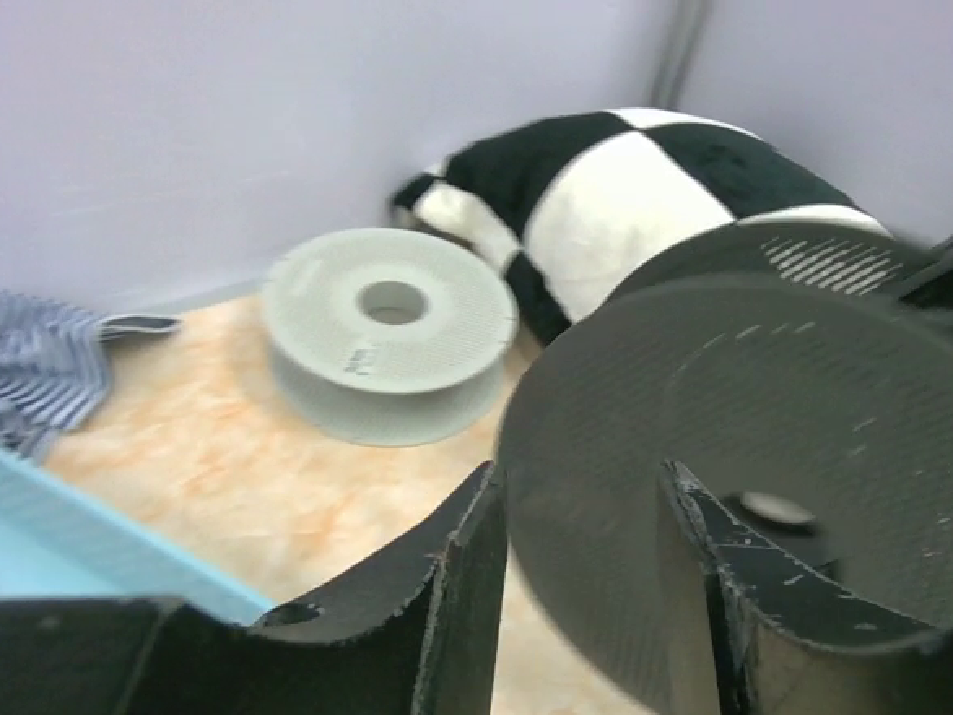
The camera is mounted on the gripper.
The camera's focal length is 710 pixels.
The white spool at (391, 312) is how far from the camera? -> 0.589 m
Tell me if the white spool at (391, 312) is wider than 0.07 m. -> Yes
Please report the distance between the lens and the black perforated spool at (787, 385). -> 0.194 m
